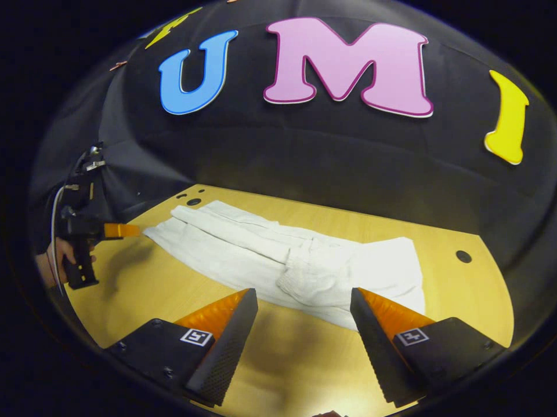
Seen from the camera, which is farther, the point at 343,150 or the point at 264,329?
the point at 343,150

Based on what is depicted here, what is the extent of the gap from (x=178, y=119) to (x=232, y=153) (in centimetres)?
25.4

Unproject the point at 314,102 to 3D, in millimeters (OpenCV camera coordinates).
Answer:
(71, -269, 344)

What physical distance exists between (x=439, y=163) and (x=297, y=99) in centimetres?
37.5

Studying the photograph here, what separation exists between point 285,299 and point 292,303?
16 mm

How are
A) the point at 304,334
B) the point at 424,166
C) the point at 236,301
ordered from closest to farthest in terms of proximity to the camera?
the point at 236,301 → the point at 304,334 → the point at 424,166

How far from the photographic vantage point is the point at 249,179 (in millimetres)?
587

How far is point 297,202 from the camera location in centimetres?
56.9

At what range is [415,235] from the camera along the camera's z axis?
0.394 meters

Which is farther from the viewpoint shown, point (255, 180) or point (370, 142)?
point (255, 180)

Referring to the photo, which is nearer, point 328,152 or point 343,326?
point 343,326

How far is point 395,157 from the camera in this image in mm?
354

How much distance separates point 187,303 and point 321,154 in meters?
0.468

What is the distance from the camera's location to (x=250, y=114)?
42.0cm

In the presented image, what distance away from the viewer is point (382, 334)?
0.065 meters

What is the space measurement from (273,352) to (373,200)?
18.13 inches

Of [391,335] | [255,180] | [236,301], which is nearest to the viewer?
[391,335]

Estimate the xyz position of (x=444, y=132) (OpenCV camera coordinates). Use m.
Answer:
(0.359, -0.201, 0.254)

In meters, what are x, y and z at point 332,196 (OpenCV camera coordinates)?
(0.150, -0.039, 0.507)

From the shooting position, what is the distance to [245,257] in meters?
0.365

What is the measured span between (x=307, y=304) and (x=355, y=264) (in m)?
0.122

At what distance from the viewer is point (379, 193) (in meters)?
0.434

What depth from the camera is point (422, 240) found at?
37.1 centimetres
